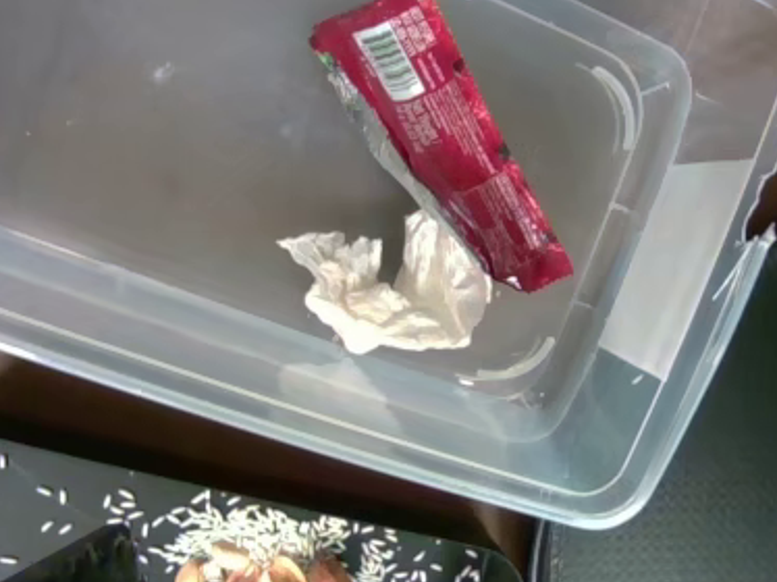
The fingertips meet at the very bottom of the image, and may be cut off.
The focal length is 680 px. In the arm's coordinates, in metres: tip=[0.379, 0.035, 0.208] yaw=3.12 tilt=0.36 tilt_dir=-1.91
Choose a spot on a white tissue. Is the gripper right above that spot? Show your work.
White tissue: pixel (416, 316)
Spot straight below the gripper: (419, 350)
Error right in the image ≈ -0.001 m
Error up in the image ≈ 0.014 m
Image right, in the arm's axes = (cos(yaw), sin(yaw)) = (cos(3.12), sin(3.12)) = (-1.000, 0.022)
Image up, in the arm's axes = (-sin(yaw), cos(yaw)) = (-0.022, -1.000)
Move = error right × image right + error up × image up = -0.001 × (-1.000, 0.022) + 0.014 × (-0.022, -1.000) = (0.001, -0.014) m
Goal = tip + move = (0.379, 0.035) + (0.001, -0.014) = (0.380, 0.021) m
Distance to move = √(0.001² + (-0.014)²) = 0.014 m
Lined up (within 0.02 m)? 0.014 < 0.02, so yes
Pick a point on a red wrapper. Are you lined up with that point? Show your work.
Red wrapper: pixel (387, 48)
Spot straight below the gripper: (419, 350)
Error right in the image ≈ -0.014 m
Error up in the image ≈ 0.121 m
Image right, in the arm's axes = (cos(yaw), sin(yaw)) = (cos(3.12), sin(3.12)) = (-1.000, 0.022)
Image up, in the arm's axes = (-sin(yaw), cos(yaw)) = (-0.022, -1.000)
Move = error right × image right + error up × image up = -0.014 × (-1.000, 0.022) + 0.121 × (-0.022, -1.000) = (0.011, -0.121) m
Goal = tip + move = (0.379, 0.035) + (0.011, -0.121) = (0.390, -0.086) m
Distance to move = √(0.011² + (-0.121)²) = 0.121 m
Lined up (within 0.02 m)? 0.121 ≥ 0.02, so no
